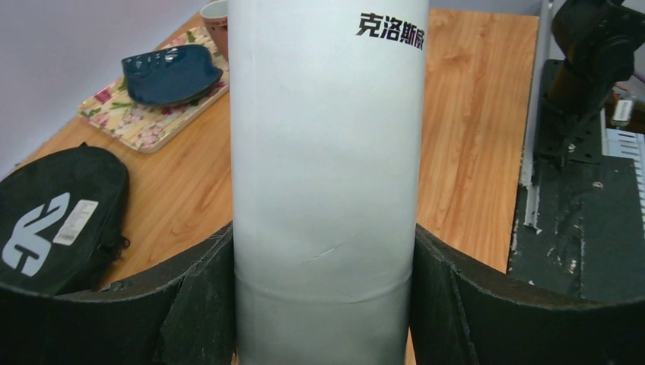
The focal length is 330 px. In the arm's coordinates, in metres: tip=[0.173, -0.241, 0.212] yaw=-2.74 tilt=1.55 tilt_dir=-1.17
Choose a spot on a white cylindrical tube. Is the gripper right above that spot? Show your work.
White cylindrical tube: at (328, 56)
Spot straight below the gripper: (325, 224)
Offset right in the picture: about 0.014 m
Offset up in the picture: about -0.004 m
Picture right, in the arm's axes = (cos(yaw), sin(yaw)) = (cos(-2.74), sin(-2.74)) = (-0.920, -0.391)
Picture up, in the arm's axes = (-sin(yaw), cos(yaw)) = (0.391, -0.920)
Move = offset right * picture right + offset up * picture up = 0.014 * (-0.920, -0.391) + (-0.004) * (0.391, -0.920) = (-0.014, -0.002) m
Target = tip + move = (0.173, -0.241) + (-0.014, -0.002) = (0.159, -0.243) m
Length of the move = sqrt((-0.014)^2 + (-0.002)^2) = 0.014 m
Lined up (within 0.02 m)? 0.014 < 0.02, so yes
